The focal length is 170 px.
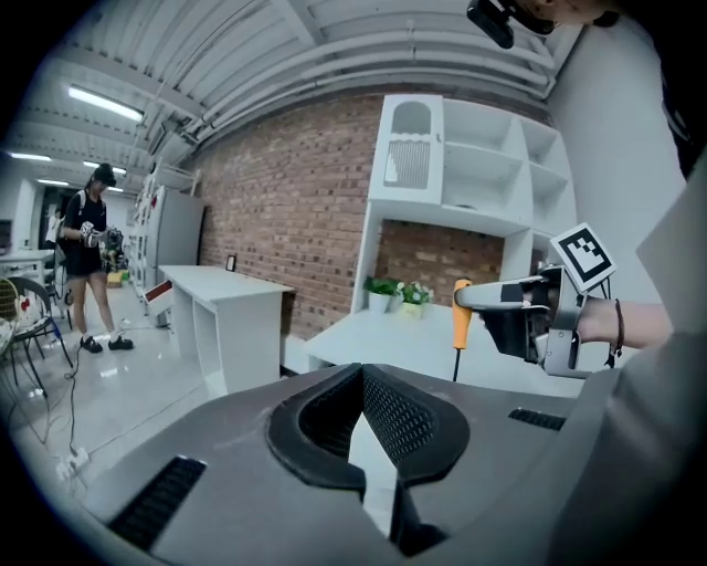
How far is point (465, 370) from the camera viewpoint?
1.212 feet

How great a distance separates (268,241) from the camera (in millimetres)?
1227

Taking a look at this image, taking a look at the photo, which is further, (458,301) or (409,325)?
(409,325)

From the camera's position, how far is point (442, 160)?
1.840 feet

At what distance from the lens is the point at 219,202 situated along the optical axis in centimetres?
144.1

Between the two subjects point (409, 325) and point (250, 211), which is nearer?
point (409, 325)

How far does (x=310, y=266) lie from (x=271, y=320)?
443 millimetres

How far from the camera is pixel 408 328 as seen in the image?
2.115 ft

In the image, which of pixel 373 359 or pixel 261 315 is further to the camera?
pixel 261 315

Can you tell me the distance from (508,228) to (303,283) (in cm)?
123.3

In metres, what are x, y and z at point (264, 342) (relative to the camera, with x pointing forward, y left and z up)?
(0.967, 0.601, -0.392)

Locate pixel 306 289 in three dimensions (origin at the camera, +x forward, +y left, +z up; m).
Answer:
(1.146, 0.359, -0.052)

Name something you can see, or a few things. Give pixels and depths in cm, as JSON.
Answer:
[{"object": "screwdriver", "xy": [461, 315], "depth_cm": 18.9}]

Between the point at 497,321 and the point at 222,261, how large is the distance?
2018 millimetres

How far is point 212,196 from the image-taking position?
1490 mm

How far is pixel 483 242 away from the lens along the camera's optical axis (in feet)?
2.642

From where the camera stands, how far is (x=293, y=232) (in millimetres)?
1154

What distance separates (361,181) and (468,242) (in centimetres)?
75.4
